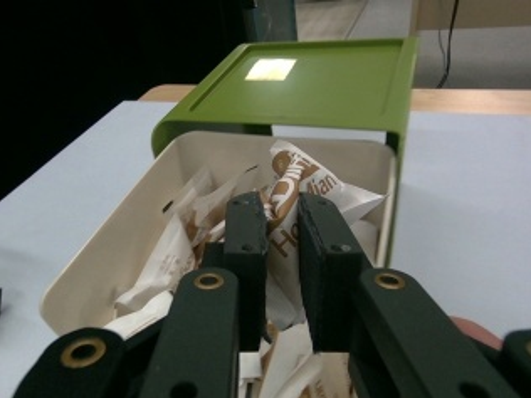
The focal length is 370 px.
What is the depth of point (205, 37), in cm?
115.4
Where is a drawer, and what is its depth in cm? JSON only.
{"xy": [120, 235], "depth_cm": 19.6}
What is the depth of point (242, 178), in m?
0.23
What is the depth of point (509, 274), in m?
0.24
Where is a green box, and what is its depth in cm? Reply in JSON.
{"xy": [304, 84], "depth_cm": 23.3}
